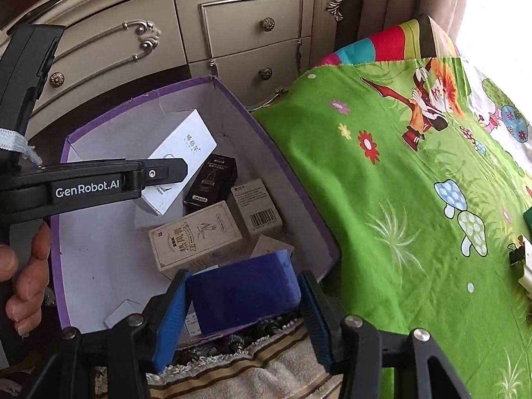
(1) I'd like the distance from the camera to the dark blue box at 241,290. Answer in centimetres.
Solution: Depth: 9.9cm.
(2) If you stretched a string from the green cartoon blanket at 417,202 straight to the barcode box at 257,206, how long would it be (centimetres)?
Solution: Looks like 17.6cm.
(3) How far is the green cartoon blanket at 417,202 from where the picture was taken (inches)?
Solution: The depth is 7.5in.
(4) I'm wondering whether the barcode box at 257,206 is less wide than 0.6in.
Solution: no
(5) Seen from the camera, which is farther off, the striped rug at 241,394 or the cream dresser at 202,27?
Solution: It's the cream dresser.
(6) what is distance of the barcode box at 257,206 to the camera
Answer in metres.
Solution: Around 0.279m.
